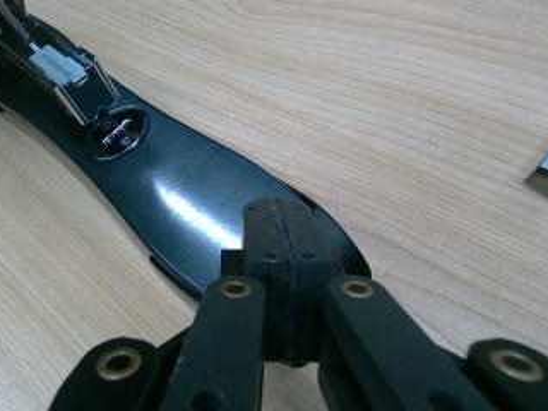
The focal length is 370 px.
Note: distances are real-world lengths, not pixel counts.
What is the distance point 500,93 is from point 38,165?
19.9cm

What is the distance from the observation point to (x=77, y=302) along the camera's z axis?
12.8cm

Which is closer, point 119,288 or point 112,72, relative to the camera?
point 119,288

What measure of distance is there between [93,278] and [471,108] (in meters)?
0.159

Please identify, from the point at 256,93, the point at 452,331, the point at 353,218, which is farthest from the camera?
the point at 256,93

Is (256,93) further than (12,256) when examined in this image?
Yes

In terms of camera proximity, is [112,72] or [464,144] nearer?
[464,144]

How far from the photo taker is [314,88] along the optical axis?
16.7 centimetres

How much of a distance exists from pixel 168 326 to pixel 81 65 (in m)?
0.094

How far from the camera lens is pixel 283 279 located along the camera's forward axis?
0.246 feet

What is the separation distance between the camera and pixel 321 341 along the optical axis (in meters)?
0.074

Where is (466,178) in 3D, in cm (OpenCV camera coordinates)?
(6.7, -0.9, 13.7)

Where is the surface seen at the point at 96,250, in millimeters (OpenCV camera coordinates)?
(-68, 17, 137)

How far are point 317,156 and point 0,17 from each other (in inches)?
5.37

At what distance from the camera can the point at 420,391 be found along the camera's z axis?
48 mm

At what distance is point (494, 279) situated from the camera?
0.119 meters

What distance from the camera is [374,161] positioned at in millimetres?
145

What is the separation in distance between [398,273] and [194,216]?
0.069m

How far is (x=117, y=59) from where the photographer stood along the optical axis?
194 millimetres

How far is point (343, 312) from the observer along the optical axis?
0.064 m

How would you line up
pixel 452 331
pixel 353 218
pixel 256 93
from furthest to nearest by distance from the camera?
pixel 256 93 > pixel 353 218 > pixel 452 331

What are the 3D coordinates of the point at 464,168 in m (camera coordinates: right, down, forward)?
(0.068, -0.013, 0.139)

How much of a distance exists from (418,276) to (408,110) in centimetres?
7.0
